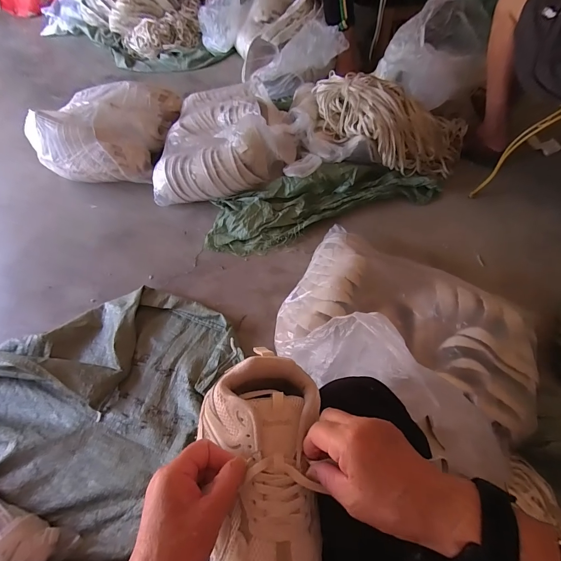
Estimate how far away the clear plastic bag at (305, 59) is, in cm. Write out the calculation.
Opposite edges: (270, 98), (340, 31)
True size ≈ 38.1 cm
Size in pixels = √((340 − 270)² + (98 − 31)²) = 97 px
Focal length ≈ 320 px
Depth = focal length × true size ÷ size in pixels = 320 × 38.1 ÷ 97 = 125.7 cm
